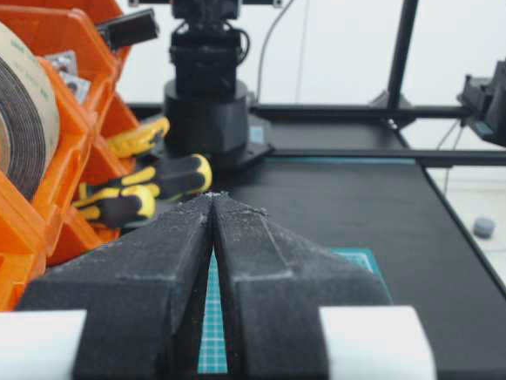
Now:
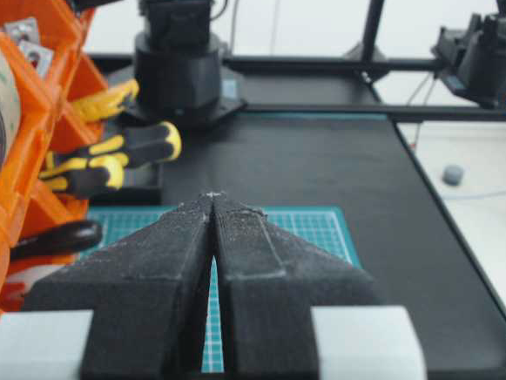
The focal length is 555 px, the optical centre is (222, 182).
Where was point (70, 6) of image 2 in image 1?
[107, 43]
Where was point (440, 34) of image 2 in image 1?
[465, 82]
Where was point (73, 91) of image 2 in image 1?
[106, 128]
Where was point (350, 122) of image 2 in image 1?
[378, 166]
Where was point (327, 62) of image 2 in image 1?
[353, 109]
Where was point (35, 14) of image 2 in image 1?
[73, 48]
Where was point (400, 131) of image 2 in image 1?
[429, 175]
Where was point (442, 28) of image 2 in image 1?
[468, 76]
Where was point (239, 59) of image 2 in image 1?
[266, 107]
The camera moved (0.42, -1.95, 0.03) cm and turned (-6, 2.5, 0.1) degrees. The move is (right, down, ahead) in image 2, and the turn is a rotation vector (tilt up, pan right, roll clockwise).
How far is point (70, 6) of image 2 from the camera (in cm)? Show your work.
Same point in image 1: (107, 43)
Lens distortion: small
With the camera's turn undone = (107, 43) rotated by (6, -2.5, -0.1) degrees = (77, -22)
Parallax in y = -22 - 6 = -28 px
Pixels from centre = -22 - 182 = -204 px
Depth = (focal length × move down - pixels from centre × move ahead) / parallax = (555 × (-1.95) - (-204) × 0.03) / (-28) = (-1082.25 - (-6.12)) / (-28) = -1076.13 / (-28) = 38.4 cm
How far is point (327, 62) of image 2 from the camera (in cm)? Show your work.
Same point in image 1: (353, 109)
Lens distortion: small
With the camera's turn undone = (353, 109) rotated by (6, -2.5, -0.1) degrees = (330, 50)
Parallax in y = 50 - 62 = -12 px
Pixels from centre = 50 - 182 = -132 px
Depth = (focal length × move down - pixels from centre × move ahead) / parallax = (555 × (-1.95) - (-132) × 0.03) / (-12) = (-1082.25 - (-3.96)) / (-12) = -1078.29 / (-12) = 89.9 cm
